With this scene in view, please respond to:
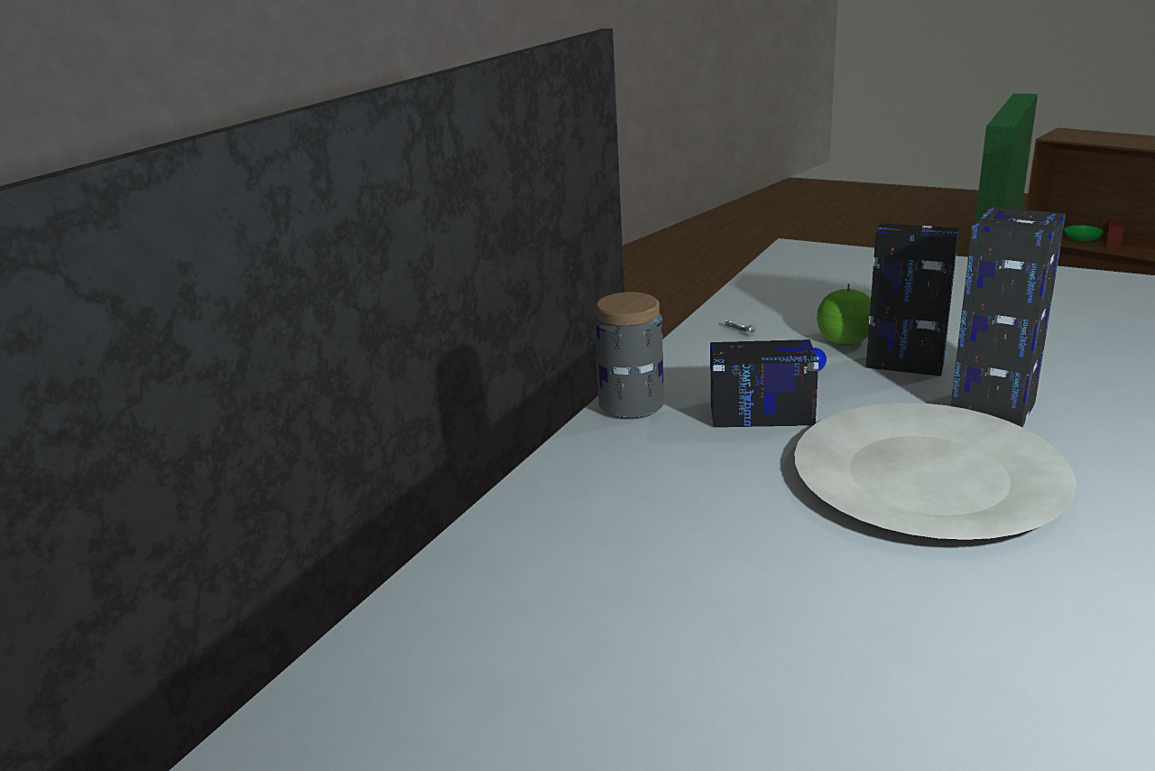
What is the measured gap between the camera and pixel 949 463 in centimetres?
98.9

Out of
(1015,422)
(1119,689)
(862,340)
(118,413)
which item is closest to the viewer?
(1119,689)

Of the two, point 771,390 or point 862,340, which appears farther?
point 862,340

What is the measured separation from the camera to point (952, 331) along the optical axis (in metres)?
1.294

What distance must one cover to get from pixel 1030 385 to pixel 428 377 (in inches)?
31.22

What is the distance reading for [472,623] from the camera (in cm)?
81.6

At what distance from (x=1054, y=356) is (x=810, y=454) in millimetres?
421

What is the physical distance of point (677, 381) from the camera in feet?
3.970

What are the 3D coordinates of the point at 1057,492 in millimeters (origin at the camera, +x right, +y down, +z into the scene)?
(452, 101, 913)

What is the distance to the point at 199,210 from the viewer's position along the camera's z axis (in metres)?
1.013

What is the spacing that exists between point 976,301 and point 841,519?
28.9cm

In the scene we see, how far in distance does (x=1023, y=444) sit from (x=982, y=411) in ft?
0.237

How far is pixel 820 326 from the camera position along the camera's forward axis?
1267 mm

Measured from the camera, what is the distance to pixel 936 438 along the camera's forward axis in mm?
1036

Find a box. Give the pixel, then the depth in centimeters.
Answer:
[910, 298], 115.1 centimeters

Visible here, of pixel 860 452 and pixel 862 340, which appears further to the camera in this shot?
pixel 862 340

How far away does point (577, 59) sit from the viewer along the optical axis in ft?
5.314

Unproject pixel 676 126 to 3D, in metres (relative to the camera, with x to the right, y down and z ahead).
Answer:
(0.487, -1.275, 4.777)

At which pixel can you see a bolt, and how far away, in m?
[747,329], 1.315 m
